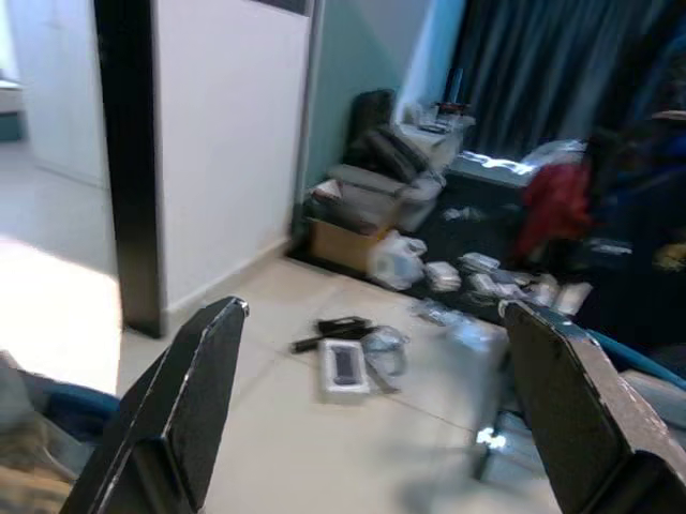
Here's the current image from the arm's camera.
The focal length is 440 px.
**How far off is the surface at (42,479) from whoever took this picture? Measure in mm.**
about 244 millimetres

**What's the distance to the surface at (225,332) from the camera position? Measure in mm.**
about 95 millimetres

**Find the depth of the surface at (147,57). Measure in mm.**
about 970 millimetres

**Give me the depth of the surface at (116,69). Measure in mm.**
about 997 millimetres

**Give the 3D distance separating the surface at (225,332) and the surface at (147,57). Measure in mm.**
about 1076 millimetres

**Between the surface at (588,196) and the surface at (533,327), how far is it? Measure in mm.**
about 1069 millimetres

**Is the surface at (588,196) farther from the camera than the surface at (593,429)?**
yes

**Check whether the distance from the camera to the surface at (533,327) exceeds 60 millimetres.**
yes

